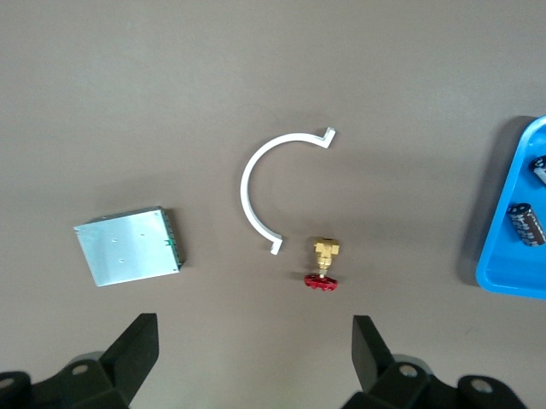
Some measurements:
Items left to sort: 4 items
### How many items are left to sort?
There are 4 items left to sort.

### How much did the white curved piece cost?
I can't tell its cost from the photo.

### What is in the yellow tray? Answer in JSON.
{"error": "the tray is blue, not yellow", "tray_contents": "dark cylindrical parts"}

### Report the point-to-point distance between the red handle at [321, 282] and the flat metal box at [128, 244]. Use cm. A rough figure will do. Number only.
28

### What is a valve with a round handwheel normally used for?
It is normally used to control or shut off the flow of a fluid or gas.

